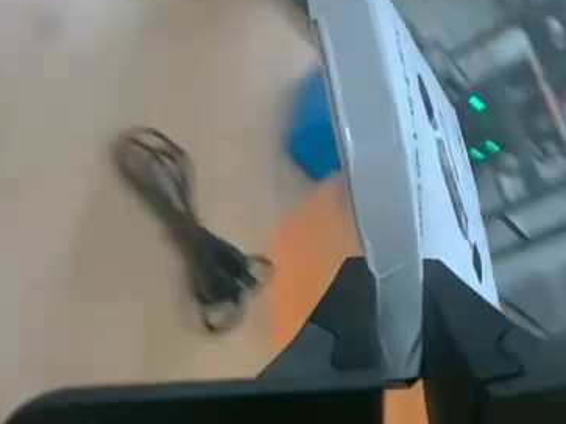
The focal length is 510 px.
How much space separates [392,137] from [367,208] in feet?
0.048

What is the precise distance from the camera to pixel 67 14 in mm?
321

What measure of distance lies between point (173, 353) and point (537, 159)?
145.40 inches

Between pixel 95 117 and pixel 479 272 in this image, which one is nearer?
pixel 479 272

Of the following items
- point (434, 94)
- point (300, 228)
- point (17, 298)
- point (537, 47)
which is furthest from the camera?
point (537, 47)

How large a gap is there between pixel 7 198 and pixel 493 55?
3.942 meters

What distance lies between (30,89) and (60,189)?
2.25 inches

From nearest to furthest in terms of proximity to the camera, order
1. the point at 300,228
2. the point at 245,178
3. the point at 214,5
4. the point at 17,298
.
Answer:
1. the point at 17,298
2. the point at 300,228
3. the point at 245,178
4. the point at 214,5

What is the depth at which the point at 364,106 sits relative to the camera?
0.100 meters

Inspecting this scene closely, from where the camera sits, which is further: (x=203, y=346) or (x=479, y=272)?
(x=203, y=346)

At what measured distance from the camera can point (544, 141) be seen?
3398 mm

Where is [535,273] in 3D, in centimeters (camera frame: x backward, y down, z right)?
(-344.2, 44.2, 180.7)

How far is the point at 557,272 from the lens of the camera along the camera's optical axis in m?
3.364

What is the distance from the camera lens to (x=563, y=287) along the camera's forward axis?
10.972 ft

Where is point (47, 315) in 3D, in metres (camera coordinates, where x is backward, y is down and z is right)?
(-0.237, 0.046, -0.103)

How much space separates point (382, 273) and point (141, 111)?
0.901 ft

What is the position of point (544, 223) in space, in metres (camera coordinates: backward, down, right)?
(-3.402, 0.084, 1.858)

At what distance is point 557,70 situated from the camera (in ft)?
11.012

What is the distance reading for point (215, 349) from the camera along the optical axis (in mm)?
301

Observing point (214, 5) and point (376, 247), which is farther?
point (214, 5)

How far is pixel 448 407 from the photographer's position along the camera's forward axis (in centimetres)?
6.6

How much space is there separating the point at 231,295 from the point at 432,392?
258 mm

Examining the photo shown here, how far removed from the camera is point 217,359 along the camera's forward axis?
299 mm
